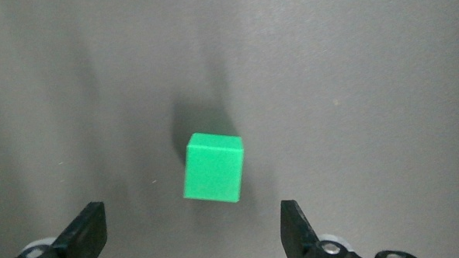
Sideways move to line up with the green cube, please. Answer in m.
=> right by 0.011
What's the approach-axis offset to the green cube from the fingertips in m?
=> 0.029
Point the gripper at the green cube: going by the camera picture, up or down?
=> up
